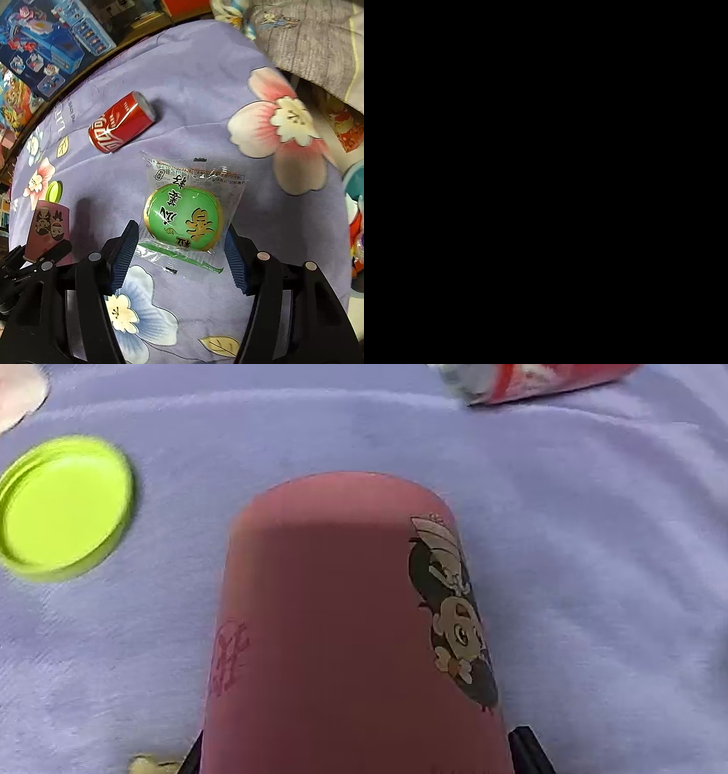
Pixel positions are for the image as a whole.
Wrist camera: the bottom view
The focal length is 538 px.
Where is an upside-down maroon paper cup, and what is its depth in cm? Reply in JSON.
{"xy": [353, 728], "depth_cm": 8.0}
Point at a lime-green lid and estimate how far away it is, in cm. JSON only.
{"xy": [60, 509], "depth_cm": 16.8}
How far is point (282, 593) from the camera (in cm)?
9.4
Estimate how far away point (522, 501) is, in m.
0.20
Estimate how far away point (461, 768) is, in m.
0.08
